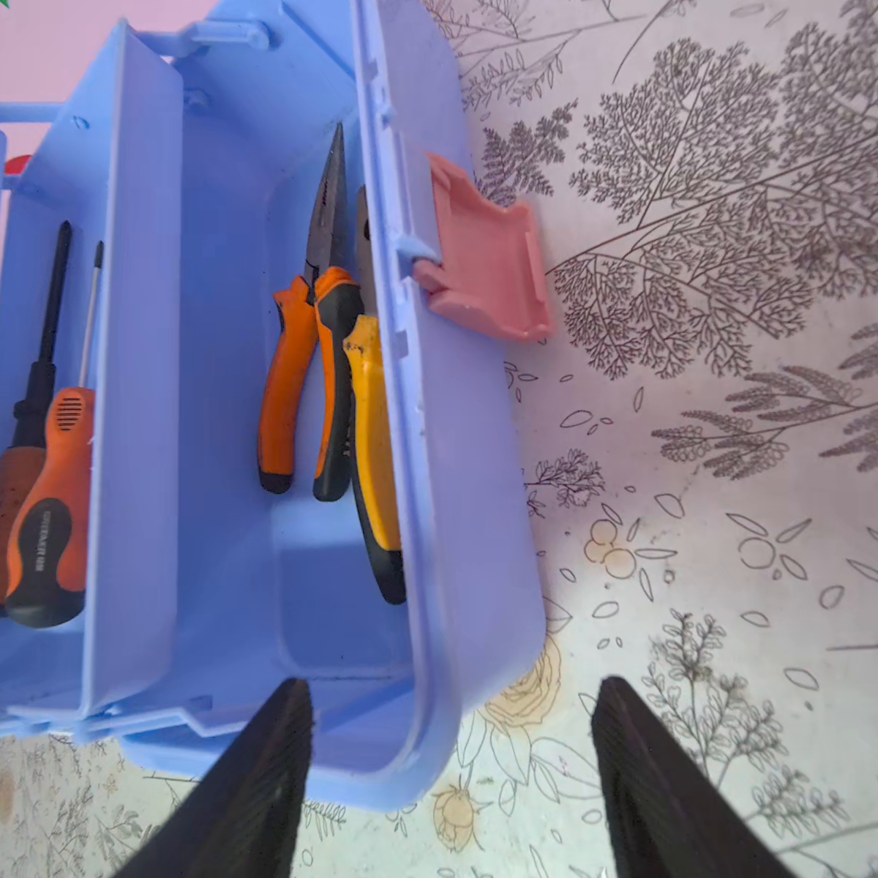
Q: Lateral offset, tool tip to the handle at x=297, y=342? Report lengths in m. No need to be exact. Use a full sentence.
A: The lateral offset of the handle at x=297, y=342 from the gripper fingertips is 0.07 meters to the left.
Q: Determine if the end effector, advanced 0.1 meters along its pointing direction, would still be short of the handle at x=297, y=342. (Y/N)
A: Y.
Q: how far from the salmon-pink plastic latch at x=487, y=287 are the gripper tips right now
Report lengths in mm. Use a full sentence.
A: The salmon-pink plastic latch at x=487, y=287 sits 110 millimeters from the gripper's fingertips.
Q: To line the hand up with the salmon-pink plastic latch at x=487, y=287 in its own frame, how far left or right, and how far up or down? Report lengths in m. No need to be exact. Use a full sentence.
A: To center the salmon-pink plastic latch at x=487, y=287 on the tool axis, the gripper moves 0.01 meters to the right and 0.05 meters up.
